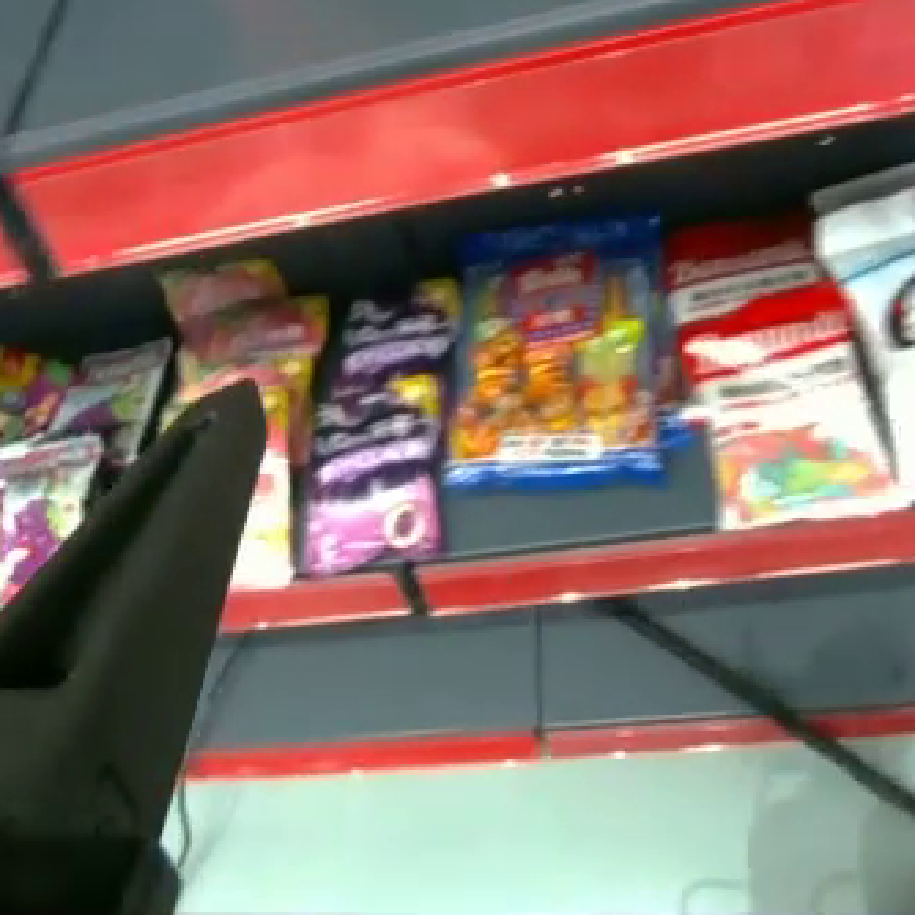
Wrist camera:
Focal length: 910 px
how wide the lower-shelf snack bags at pixel x=552, y=346 is? Report lengths in mm. Just the number. 161
Depth estimate for the lower-shelf snack bags at pixel x=552, y=346, please. Report lengths in mm. Just the number. 698
